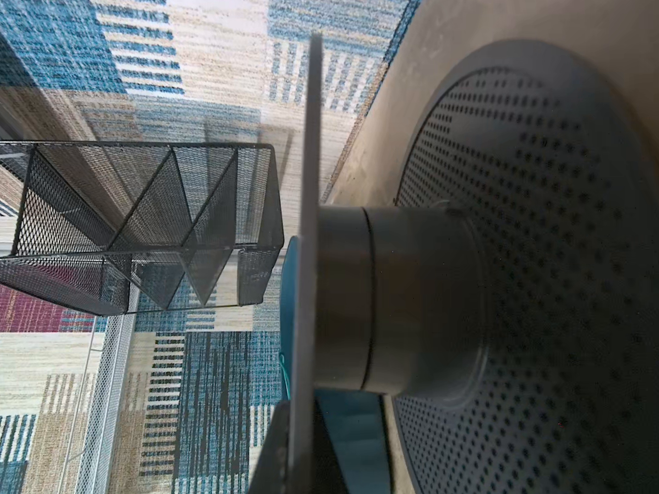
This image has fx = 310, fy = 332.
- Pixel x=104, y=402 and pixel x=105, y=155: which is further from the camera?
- Pixel x=104, y=402
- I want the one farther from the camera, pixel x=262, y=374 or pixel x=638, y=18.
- Pixel x=262, y=374
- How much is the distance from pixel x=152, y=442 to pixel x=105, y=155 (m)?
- ~0.504 m
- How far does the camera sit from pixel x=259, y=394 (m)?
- ~0.648 m
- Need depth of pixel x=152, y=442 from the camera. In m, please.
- ~0.568 m
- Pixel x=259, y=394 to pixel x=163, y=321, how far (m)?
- ~0.254 m
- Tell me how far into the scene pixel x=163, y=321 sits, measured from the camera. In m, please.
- ~0.641 m
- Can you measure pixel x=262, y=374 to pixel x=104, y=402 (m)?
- ~0.297 m
